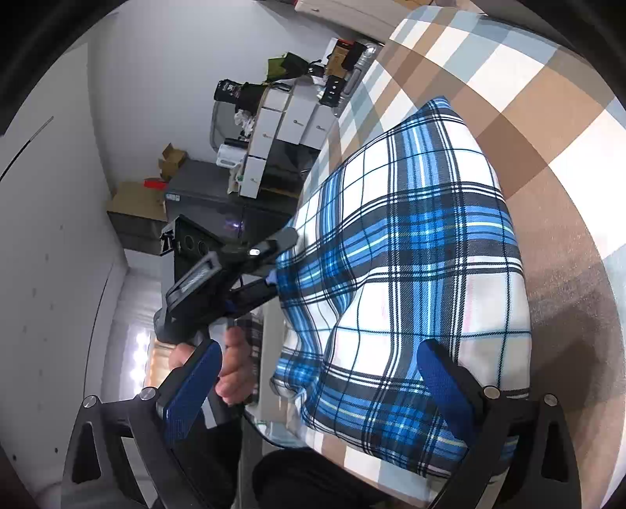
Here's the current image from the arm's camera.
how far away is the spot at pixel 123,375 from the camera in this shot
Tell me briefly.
I'd estimate 2.29 m.
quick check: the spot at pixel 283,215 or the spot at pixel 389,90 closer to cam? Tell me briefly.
The spot at pixel 389,90, by the look of it.
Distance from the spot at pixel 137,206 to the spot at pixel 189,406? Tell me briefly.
I get 2.69 m.
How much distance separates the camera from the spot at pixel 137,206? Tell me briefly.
1.92 m from the camera.
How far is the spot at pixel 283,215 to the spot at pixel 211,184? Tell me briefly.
Around 0.69 m.
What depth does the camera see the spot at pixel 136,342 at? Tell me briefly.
About 2.54 m from the camera.
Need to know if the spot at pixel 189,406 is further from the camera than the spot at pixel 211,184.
No.
